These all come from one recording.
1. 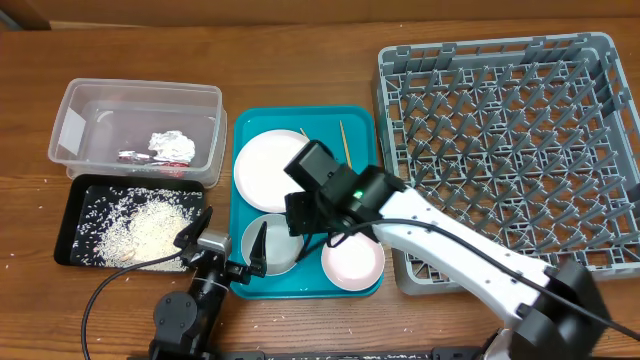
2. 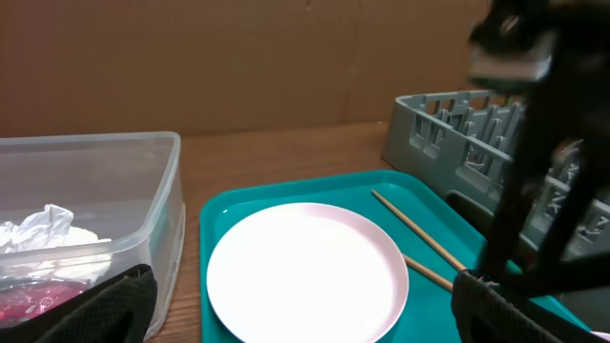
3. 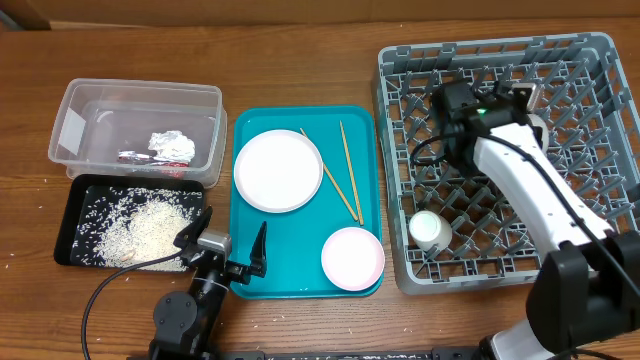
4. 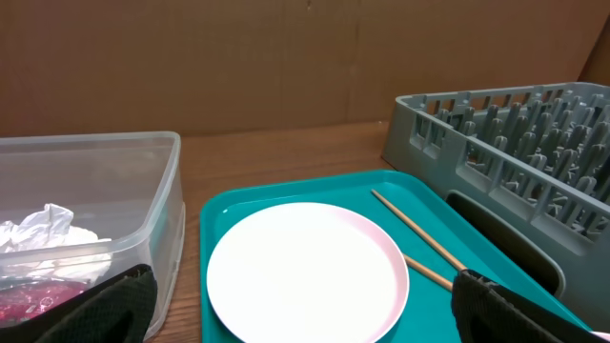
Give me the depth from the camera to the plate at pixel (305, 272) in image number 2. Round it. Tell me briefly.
About 31 cm from the camera.

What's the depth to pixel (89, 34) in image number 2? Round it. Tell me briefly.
I'd estimate 47 cm.

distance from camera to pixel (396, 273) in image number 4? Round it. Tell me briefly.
It's roughly 29 cm from the lens.

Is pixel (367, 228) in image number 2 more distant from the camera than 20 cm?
yes

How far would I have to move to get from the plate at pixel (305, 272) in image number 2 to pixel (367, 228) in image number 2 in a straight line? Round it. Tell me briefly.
roughly 9 cm

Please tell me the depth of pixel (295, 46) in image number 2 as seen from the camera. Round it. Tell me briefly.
Its depth is about 56 cm.

